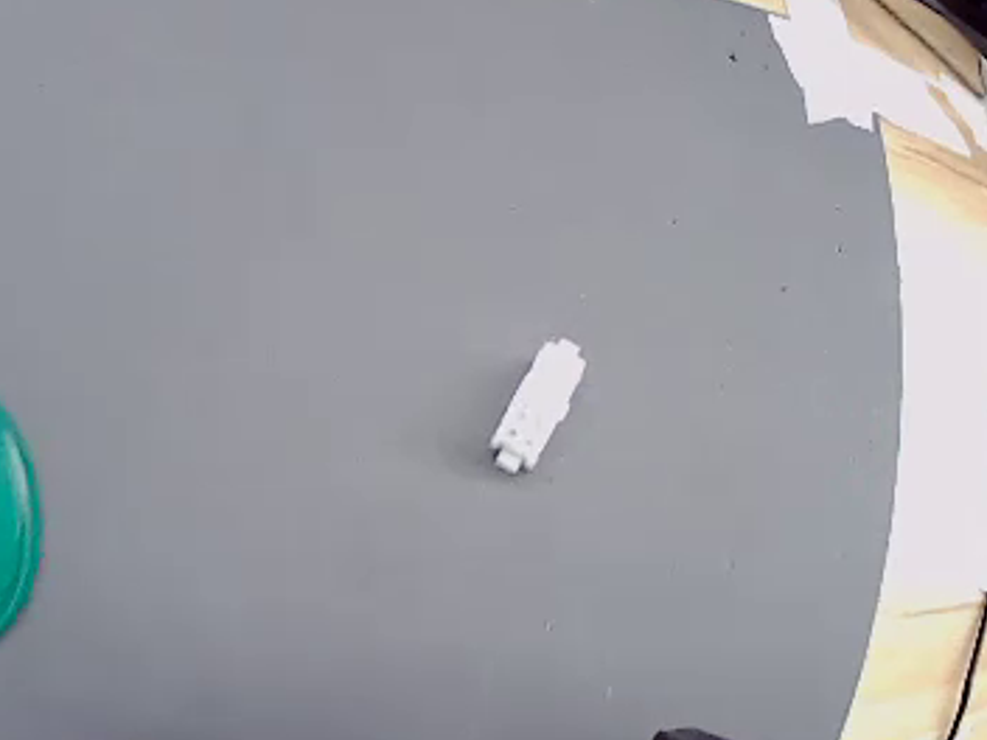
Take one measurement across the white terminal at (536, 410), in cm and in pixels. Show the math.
True size ≈ 3.2 cm
Edge pixels: (505, 471), (573, 342)
Apparent size = √((573 − 505)² + (471 − 342)²) = 146 px
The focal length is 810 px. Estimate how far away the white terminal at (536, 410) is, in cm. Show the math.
Depth = focal length × true size ÷ apparent size = 810 × 3.2 ÷ 146 = 17.8 cm
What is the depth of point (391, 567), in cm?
18.6
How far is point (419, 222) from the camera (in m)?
0.20
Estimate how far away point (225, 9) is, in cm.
22.9
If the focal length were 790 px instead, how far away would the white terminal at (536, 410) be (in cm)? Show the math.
Depth = focal length × true size ÷ apparent size = 790 × 3.2 ÷ 146 = 17.3 cm
